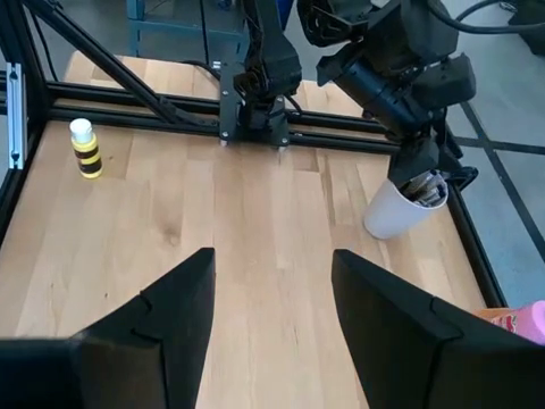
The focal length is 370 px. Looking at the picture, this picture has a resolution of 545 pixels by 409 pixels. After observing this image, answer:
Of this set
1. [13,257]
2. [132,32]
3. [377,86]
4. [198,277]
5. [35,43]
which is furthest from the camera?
[132,32]

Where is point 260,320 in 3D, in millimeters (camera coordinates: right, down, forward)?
(-17, 157, 500)

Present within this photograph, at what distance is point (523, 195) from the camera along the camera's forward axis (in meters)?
2.084

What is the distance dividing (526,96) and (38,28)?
3046mm

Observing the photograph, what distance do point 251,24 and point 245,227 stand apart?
0.302 metres

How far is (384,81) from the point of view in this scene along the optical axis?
0.423 metres

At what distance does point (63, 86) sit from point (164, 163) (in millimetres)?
225

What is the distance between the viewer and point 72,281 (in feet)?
1.519

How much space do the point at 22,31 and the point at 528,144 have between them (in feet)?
8.774

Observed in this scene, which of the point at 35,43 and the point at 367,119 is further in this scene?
the point at 367,119

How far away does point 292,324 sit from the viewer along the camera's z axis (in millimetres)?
508

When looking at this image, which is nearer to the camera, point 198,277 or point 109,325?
point 109,325

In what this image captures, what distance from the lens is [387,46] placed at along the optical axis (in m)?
0.378

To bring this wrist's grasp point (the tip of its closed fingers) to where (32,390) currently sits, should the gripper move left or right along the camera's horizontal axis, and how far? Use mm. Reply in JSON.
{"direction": "left", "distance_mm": 25}

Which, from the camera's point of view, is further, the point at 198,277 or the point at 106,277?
the point at 106,277

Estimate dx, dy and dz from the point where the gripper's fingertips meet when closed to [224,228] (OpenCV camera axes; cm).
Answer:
(-7.7, 2.0, 45.2)

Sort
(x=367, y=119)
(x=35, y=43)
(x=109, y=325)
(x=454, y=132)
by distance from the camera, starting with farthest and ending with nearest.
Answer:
(x=454, y=132), (x=367, y=119), (x=35, y=43), (x=109, y=325)

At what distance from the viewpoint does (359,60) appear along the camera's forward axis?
41.4 cm

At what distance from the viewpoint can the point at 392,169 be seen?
448 mm

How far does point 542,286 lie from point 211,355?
6.057 ft

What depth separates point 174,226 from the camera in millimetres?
543

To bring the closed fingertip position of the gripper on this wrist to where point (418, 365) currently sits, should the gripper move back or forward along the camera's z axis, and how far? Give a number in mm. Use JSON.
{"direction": "back", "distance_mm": 44}

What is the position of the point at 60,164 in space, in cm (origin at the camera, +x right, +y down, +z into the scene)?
(-33.2, -6.3, 55.1)

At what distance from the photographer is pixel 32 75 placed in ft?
1.703

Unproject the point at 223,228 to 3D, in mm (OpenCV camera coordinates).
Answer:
(-77, 37, 561)

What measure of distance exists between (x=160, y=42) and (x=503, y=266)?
6.736 feet

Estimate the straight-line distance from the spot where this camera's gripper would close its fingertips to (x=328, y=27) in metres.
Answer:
0.372
